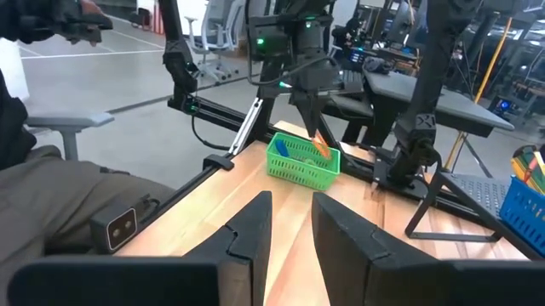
how much further does the gripper need to advance to be level with the large black perforated-metal rack @ (479, 191)
(in inches)
10.5

How much do the fingers need to go left or right to get in line with the large black perforated-metal rack @ (479, 191), in inches?
right: 11.9

